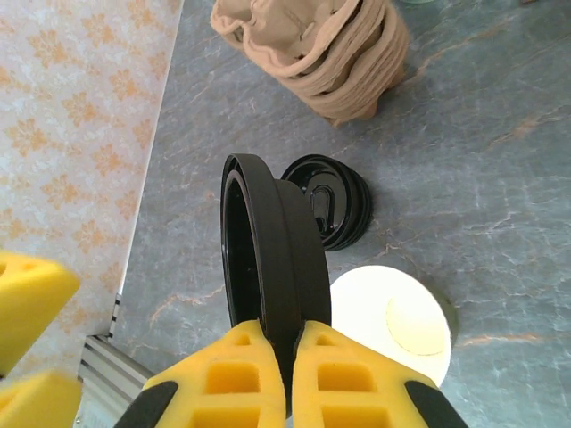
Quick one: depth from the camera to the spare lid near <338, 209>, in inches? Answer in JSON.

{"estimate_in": 12.6}

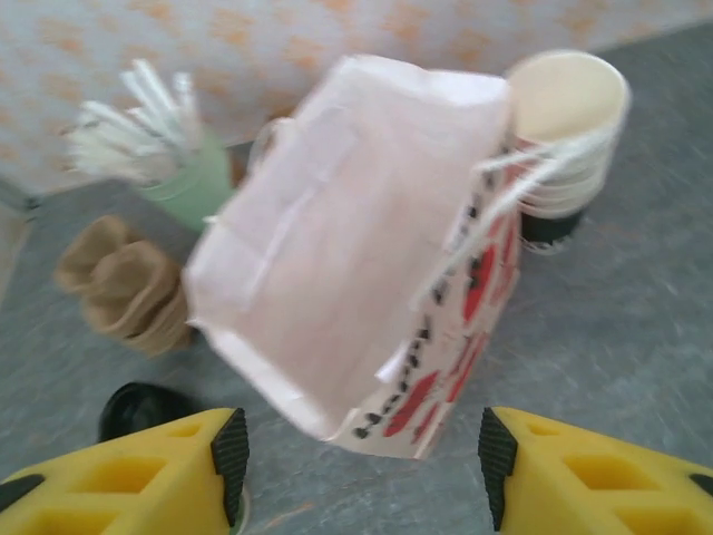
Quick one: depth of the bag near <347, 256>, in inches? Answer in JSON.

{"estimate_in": 14.4}

